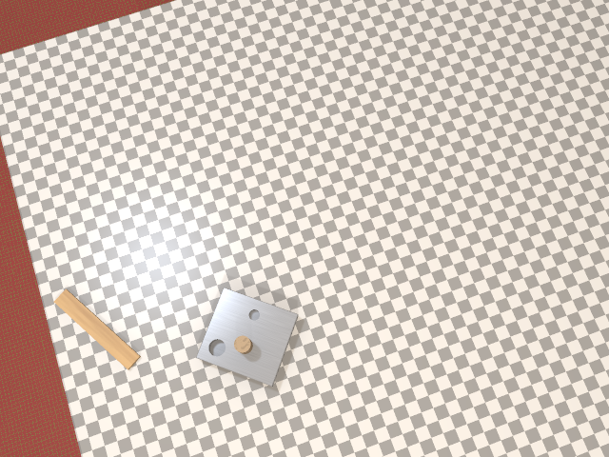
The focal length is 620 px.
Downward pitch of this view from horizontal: 75 degrees
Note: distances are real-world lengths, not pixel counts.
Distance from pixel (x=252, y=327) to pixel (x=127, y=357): 0.11 meters
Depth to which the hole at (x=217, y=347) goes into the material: 0.01 meters
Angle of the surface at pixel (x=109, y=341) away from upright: 90 degrees
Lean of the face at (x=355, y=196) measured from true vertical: 90 degrees
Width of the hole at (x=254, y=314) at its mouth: 0.01 meters
